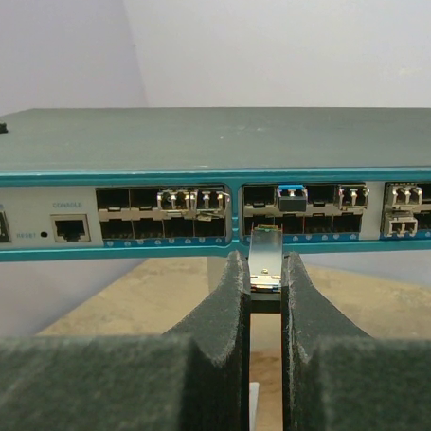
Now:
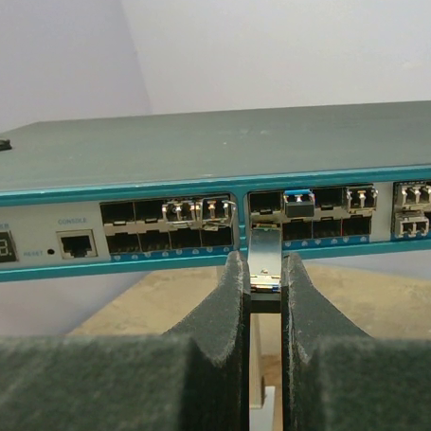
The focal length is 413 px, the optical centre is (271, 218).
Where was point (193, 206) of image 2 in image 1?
[188, 195]
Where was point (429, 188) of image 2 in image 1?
[419, 189]
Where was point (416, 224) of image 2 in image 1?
[405, 225]
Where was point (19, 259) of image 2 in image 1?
[12, 240]
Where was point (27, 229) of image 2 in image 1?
[22, 211]
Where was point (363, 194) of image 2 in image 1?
[355, 192]
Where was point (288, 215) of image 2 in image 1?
[281, 209]
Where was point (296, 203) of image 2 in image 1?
[289, 197]
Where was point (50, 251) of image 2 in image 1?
[43, 234]
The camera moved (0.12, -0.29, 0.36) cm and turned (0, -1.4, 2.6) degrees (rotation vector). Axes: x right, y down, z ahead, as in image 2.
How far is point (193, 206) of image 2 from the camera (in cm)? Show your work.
Match in image 1: (188, 195)
Lens distortion: small
Without the rotation = (188, 195) rotated by (0, 1.4, -2.6) degrees = (197, 199)
Shift in y = 199 - 206 = -7 px, too small to triangulate
Depth ~ 17.5 cm
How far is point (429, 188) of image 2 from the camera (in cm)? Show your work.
Match in image 1: (419, 189)
Lens distortion: small
Without the rotation = (419, 189) rotated by (0, 1.4, -2.6) degrees = (429, 182)
Shift in y = 182 - 188 = -6 px, too small to triangulate
Depth ~ 18.2 cm
